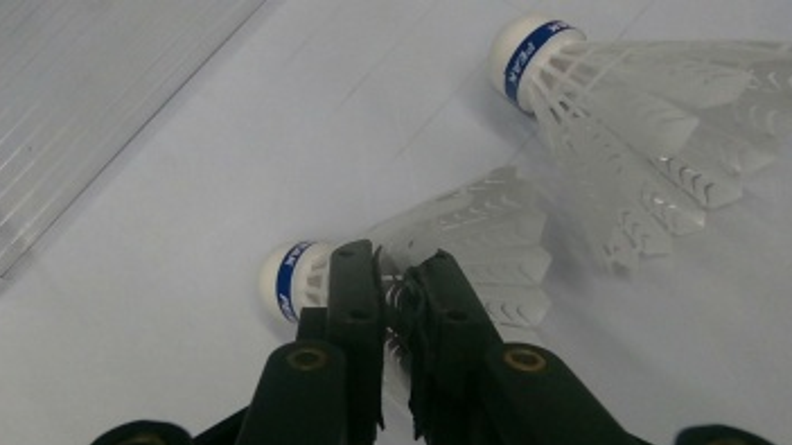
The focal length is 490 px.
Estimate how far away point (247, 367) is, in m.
0.16
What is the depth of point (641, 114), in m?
0.11
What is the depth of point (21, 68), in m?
0.21
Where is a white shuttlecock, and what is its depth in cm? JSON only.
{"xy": [666, 116], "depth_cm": 10.2}
